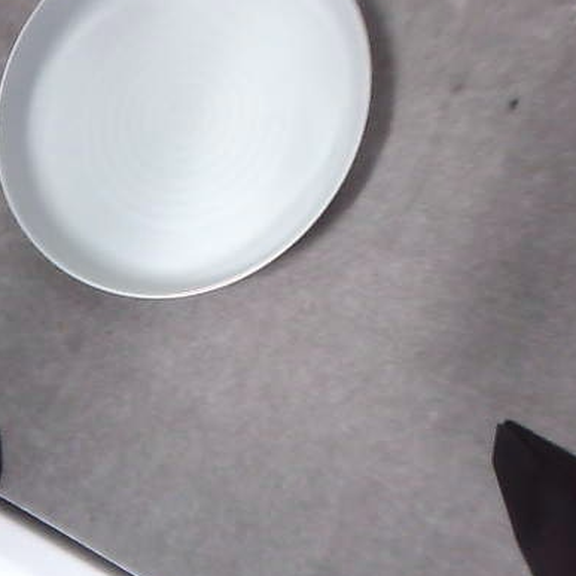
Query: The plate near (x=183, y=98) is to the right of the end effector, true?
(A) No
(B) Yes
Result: (A)
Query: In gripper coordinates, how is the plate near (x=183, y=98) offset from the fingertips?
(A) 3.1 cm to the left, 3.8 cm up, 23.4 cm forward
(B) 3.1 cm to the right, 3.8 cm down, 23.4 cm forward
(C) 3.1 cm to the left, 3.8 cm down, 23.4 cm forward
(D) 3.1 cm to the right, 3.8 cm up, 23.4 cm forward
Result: (A)
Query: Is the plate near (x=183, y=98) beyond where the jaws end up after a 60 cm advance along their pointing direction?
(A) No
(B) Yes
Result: (A)
